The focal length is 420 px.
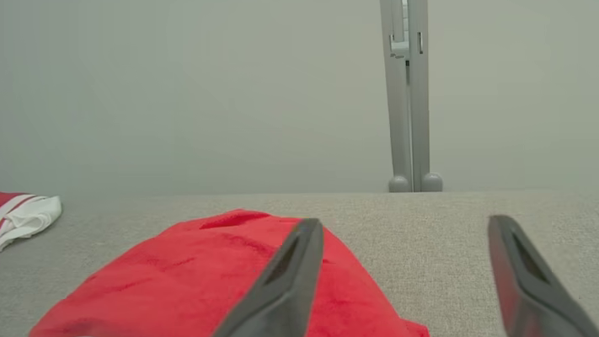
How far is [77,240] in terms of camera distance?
0.49 metres

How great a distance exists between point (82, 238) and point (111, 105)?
0.48 m

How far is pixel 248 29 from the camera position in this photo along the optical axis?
771mm

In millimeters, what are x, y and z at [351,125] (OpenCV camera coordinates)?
(101, -83, 796)

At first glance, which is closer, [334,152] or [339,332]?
[339,332]

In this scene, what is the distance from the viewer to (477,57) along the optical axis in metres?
0.69

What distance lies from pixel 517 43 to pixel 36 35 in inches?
34.52

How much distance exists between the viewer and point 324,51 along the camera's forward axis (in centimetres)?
75.1

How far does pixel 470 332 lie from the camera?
0.26 m

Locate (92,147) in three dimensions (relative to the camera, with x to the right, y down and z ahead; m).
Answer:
(-0.422, -0.042, 0.967)

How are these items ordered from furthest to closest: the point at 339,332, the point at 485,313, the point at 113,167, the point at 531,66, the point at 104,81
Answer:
the point at 113,167 > the point at 104,81 > the point at 531,66 > the point at 485,313 > the point at 339,332

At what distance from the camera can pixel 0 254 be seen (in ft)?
1.61

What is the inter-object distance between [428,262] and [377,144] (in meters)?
0.48

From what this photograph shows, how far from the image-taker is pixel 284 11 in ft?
2.43

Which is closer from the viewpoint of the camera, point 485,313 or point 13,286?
point 485,313

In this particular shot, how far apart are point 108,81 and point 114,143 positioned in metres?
0.13

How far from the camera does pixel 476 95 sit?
28.12 inches

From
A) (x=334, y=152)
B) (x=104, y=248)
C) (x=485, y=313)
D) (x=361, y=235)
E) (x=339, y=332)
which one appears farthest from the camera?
(x=334, y=152)

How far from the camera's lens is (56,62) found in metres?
0.90

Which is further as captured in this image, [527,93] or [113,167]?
[113,167]

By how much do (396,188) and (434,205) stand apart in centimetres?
37.9

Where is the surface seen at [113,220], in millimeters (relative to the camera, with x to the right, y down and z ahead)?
(-211, 61, 528)

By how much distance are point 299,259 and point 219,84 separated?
0.77 m
